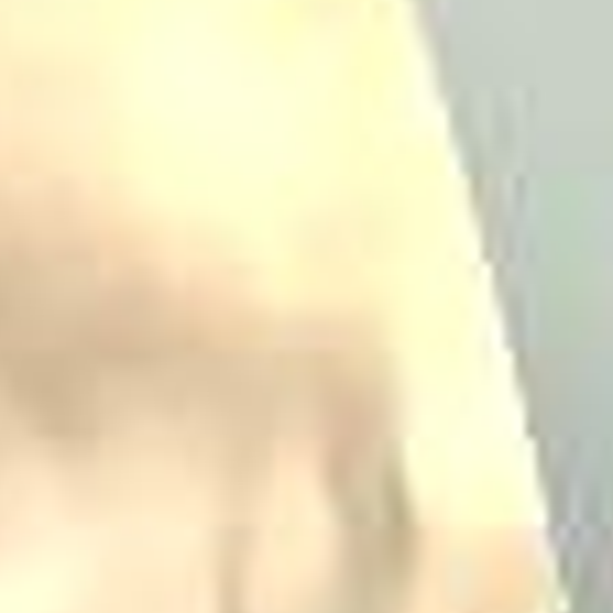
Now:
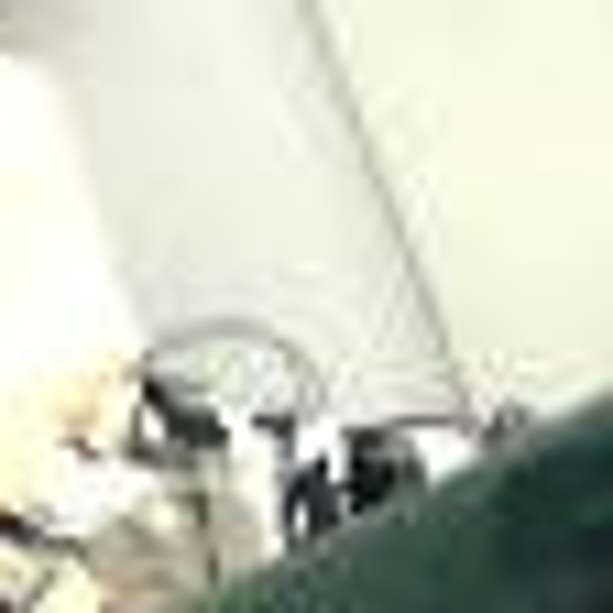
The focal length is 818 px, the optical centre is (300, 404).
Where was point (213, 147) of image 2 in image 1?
out of view
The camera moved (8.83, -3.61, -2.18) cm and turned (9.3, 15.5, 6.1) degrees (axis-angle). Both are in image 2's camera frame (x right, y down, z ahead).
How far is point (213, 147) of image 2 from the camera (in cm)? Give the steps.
In image 1: out of view, so can't triangulate
Estimated depth ~ 126.7 cm
